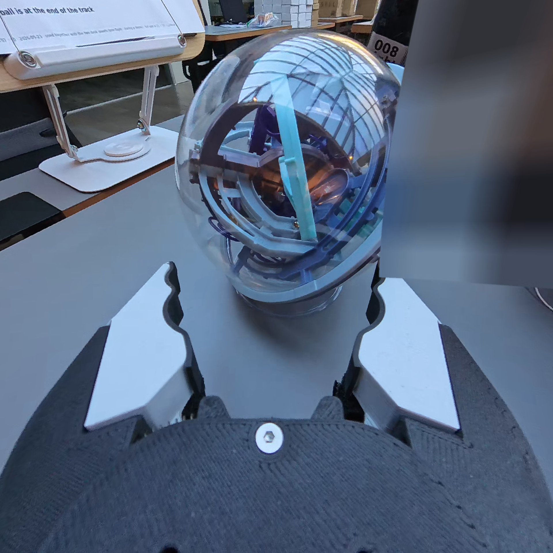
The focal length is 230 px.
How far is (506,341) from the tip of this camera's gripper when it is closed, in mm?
202

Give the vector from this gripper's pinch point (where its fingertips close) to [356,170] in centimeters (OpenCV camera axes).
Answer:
(3.7, -3.4, -4.8)

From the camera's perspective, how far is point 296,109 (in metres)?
0.101

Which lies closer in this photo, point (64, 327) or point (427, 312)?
point (427, 312)

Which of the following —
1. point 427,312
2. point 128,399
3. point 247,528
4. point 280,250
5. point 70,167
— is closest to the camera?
point 247,528

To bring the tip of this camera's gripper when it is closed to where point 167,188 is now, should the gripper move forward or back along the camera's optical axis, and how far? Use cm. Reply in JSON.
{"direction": "forward", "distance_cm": 18.7}

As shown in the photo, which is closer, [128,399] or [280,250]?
[128,399]

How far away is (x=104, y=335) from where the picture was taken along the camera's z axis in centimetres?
8.0

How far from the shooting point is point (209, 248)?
13.7 centimetres

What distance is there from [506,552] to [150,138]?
1.909 ft

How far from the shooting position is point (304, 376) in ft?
0.561

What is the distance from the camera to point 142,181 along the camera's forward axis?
352mm

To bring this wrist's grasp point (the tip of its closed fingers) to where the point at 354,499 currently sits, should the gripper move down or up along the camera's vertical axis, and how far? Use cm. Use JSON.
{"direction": "down", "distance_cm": 5.5}

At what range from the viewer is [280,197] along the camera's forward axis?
111 mm

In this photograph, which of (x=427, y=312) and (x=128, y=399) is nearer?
(x=128, y=399)

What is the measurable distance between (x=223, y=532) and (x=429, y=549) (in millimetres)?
33

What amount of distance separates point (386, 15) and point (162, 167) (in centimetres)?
34.2

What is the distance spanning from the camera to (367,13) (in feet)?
12.826

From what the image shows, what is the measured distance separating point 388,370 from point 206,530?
5.5cm

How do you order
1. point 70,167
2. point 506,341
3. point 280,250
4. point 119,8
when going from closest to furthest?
point 280,250 → point 506,341 → point 119,8 → point 70,167

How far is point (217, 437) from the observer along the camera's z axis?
0.050 metres

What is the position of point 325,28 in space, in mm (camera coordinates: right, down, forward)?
(600, -3055, 2853)

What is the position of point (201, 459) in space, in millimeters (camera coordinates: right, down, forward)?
(-15, 37, 47)

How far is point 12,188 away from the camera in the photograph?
13.36 inches

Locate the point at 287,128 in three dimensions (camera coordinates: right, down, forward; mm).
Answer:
(4, -63, 99)

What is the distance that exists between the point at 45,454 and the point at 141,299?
55mm

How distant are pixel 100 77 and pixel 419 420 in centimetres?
590.3
